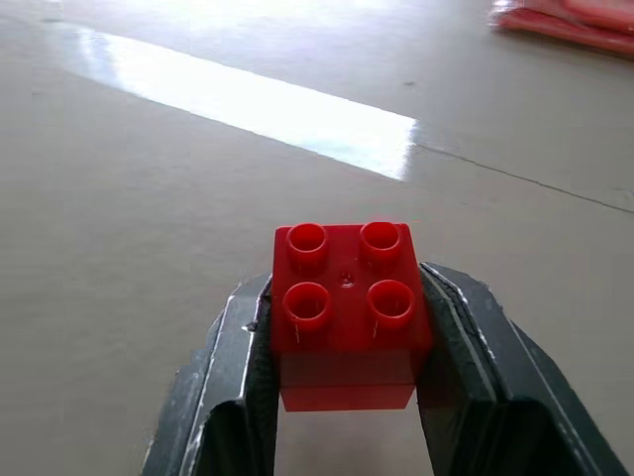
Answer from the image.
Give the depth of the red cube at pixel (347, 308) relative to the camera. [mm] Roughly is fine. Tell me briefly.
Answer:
Looks like 76mm.
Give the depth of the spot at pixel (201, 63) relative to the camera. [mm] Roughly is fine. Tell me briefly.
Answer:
Looks like 254mm.
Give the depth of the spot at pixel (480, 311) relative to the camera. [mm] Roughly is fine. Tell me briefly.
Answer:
Looks like 68mm.
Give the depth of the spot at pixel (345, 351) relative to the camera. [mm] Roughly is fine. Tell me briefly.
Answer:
Looks like 71mm.
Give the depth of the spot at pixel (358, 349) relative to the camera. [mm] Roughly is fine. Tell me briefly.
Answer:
Looks like 71mm.
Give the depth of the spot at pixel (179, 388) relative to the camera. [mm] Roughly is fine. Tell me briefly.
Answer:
Looks like 61mm.
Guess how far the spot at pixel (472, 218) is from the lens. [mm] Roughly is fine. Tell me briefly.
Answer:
The camera is 160mm from the spot at pixel (472, 218).
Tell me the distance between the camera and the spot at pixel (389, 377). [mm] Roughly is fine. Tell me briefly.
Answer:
Roughly 78mm from the viewpoint.
